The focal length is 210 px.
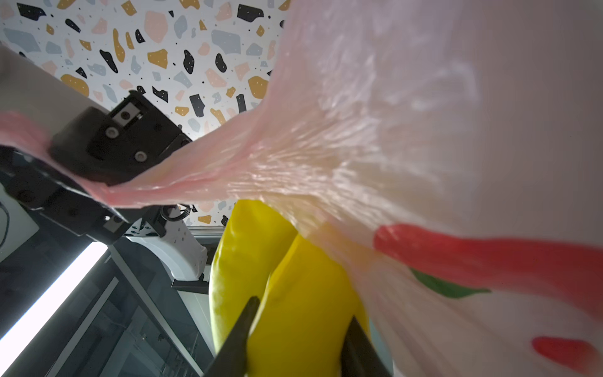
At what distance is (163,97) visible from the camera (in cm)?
58.1

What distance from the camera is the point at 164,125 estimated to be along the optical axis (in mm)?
163

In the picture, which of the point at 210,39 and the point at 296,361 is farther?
the point at 210,39

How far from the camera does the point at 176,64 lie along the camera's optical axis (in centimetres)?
53.6

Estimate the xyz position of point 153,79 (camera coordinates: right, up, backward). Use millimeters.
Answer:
(-379, 264, -557)

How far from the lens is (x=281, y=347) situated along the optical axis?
0.07 meters

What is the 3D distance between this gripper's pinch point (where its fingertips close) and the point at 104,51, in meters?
0.74

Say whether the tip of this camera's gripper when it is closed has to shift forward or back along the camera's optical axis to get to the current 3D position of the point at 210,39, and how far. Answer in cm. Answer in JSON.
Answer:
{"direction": "forward", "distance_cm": 41.0}

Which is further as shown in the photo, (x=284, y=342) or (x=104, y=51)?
(x=104, y=51)

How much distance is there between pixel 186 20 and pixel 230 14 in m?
0.11

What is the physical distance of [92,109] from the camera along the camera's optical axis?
13.9 centimetres

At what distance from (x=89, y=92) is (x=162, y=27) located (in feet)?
0.94

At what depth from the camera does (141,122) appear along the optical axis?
0.515 feet

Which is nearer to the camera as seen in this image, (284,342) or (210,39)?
(284,342)

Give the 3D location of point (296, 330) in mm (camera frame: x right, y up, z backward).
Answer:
(0, -38, -61)

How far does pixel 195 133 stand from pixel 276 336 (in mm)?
676

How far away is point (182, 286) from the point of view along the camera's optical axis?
0.42 metres

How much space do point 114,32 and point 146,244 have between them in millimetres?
503

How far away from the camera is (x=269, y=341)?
0.06 meters

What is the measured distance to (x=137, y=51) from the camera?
521 millimetres

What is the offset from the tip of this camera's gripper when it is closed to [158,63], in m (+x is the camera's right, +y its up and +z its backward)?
(-0.353, 0.343, -0.440)

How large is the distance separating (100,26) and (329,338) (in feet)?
2.47

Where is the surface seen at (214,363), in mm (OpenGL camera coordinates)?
(-21, -42, -54)
